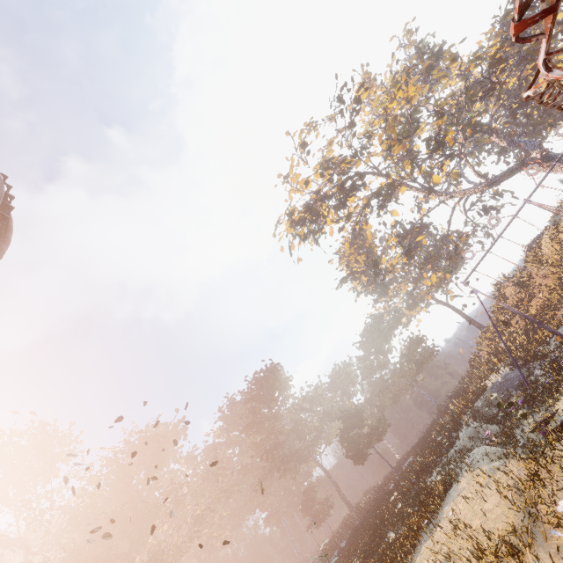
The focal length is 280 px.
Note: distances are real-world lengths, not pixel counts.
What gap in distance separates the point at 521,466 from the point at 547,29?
10.7 meters

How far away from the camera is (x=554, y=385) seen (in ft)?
40.7

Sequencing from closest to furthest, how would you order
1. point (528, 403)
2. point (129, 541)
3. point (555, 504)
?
point (555, 504), point (528, 403), point (129, 541)

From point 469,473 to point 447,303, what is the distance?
46.9 m

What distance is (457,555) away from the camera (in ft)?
24.2

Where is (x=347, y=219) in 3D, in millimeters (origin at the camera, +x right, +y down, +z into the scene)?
(7083, -6702, 30422)

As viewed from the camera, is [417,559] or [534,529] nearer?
[534,529]

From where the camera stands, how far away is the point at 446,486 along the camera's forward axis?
38.2ft

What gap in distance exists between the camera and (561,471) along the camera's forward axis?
6.88 meters

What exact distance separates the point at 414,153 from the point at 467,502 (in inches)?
1191

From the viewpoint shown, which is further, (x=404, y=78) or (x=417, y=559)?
(x=404, y=78)

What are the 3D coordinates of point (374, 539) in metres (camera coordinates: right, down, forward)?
(5.08, 14.13, 15.41)

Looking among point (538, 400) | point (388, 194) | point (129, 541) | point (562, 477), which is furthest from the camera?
point (129, 541)

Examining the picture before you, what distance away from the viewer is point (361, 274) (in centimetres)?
5653

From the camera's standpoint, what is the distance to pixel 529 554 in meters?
5.18

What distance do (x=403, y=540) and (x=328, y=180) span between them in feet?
92.1

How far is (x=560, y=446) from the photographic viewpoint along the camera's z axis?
7555mm

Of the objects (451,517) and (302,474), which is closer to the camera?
(451,517)

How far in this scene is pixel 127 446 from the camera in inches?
2355

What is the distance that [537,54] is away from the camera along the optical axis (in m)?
28.0

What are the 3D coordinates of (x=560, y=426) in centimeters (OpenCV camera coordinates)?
(850, 440, 856)

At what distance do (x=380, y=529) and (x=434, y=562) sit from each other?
10.4 metres

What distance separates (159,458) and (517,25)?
2572 inches
